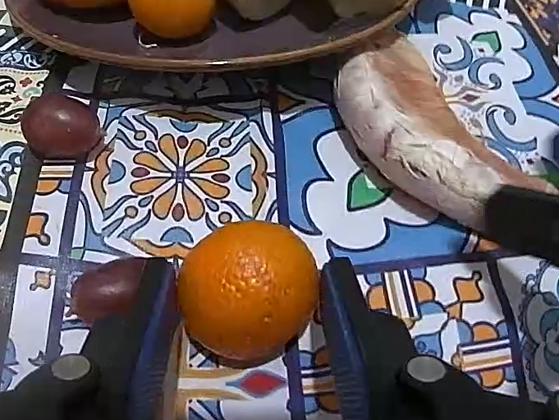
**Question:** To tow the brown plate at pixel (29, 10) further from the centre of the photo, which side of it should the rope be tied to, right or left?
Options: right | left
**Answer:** left

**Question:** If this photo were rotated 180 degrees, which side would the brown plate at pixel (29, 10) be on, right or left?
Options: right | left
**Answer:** right

